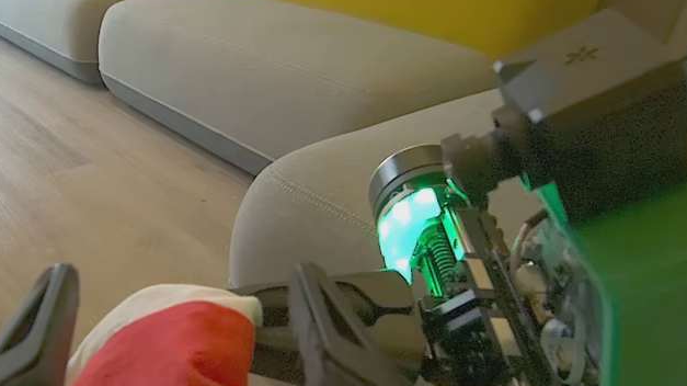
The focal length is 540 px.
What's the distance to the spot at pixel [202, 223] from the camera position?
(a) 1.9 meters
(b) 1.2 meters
(b) 1.2 meters
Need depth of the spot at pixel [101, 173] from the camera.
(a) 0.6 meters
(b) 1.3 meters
(b) 1.3 meters
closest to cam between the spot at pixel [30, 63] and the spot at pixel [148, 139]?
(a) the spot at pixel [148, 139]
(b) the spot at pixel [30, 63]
(a) the spot at pixel [148, 139]
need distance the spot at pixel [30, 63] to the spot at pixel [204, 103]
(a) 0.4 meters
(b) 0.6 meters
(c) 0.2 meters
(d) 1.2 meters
(d) 1.2 meters
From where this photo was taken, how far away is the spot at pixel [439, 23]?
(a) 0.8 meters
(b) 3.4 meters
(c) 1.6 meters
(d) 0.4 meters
(c) 1.6 meters
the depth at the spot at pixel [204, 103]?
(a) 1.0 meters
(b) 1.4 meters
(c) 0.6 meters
(b) 1.4 meters
